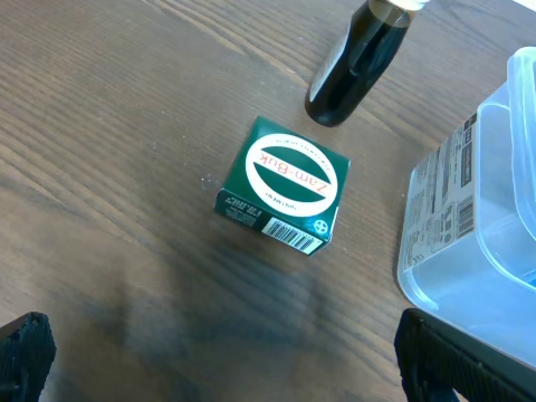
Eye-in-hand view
Because of the container located at 485,262, which side of the frame is the safe lane, left or right? Answer: Left
If you pull the container located at 485,262 toward the centre of the photo, on which side of it are you, right or left? Answer: Left
If this photo were rotated a quarter turn anticlockwise, which part would the small bottle located at 363,51 end up in, top or bottom? Answer: Top
